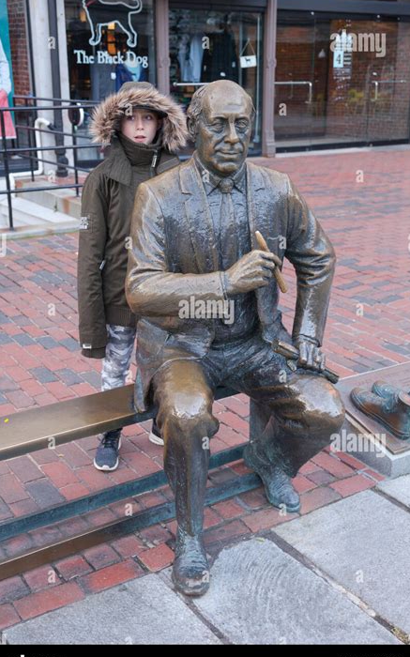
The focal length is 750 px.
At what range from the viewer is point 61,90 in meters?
11.2

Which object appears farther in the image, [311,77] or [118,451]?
[311,77]

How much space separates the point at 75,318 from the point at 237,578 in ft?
11.2

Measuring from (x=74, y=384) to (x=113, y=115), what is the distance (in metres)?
1.93

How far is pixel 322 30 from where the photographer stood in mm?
15315

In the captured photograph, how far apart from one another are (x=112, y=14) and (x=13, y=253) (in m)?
5.91

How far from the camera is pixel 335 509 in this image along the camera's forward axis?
3.50 metres

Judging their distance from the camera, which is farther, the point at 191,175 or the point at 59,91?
the point at 59,91

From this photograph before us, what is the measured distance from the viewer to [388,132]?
17.1 metres

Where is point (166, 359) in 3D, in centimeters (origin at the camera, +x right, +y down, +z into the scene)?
(-16, 13, 310)

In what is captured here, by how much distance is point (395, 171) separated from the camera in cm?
1352

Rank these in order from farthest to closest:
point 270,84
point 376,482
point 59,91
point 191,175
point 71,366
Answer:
point 270,84
point 59,91
point 71,366
point 376,482
point 191,175

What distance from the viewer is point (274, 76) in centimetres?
1450

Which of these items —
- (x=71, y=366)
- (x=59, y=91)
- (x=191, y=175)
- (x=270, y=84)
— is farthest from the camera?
(x=270, y=84)

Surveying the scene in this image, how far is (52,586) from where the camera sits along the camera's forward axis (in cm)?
299

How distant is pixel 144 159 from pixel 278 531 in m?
1.82

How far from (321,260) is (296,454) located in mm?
856

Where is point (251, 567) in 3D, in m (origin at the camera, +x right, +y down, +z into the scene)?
(0.19, 0.97, 3.06)

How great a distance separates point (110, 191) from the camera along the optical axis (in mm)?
3555

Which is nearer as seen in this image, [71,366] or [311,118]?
[71,366]

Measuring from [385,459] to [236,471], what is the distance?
749mm

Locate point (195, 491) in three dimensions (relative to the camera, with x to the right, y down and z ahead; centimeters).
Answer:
(-4, 63, 293)

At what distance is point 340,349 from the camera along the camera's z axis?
17.7 feet
